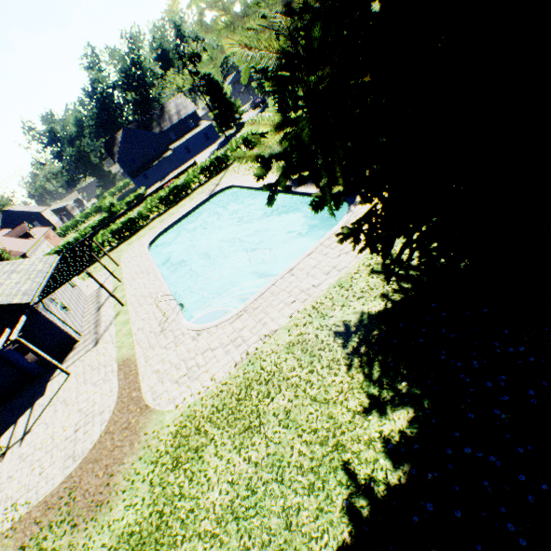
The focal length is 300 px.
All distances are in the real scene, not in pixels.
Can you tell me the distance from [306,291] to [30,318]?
15.6 m

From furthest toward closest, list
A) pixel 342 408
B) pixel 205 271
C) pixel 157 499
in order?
pixel 205 271, pixel 157 499, pixel 342 408

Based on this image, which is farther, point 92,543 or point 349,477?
point 92,543

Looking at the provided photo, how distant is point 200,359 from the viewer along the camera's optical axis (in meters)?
10.8

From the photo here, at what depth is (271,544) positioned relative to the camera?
5.50 m

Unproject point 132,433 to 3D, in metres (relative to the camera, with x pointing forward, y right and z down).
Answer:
(9.54, -4.64, 5.18)

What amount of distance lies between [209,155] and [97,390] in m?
49.1

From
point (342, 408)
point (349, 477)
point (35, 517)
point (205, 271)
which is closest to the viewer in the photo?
point (349, 477)

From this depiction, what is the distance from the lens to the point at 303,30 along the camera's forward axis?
3486 mm

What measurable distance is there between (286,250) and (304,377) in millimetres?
11366

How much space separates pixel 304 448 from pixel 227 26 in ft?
27.8

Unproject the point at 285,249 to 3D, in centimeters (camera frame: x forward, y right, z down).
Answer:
(1872, 64, -159)

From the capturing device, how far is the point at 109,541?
7.07 meters

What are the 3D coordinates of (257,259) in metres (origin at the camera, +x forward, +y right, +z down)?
(19.68, -1.16, -1.00)

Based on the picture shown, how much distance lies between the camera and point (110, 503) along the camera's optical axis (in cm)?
780

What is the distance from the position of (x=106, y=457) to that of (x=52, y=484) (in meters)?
2.23

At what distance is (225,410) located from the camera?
27.7 feet

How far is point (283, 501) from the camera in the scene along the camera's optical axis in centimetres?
589

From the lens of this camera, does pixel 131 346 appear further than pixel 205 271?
No

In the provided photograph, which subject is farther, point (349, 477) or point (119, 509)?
point (119, 509)

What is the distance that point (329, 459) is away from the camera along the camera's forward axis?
20.0ft

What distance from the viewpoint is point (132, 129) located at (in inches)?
2425

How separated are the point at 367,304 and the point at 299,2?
7.10 m
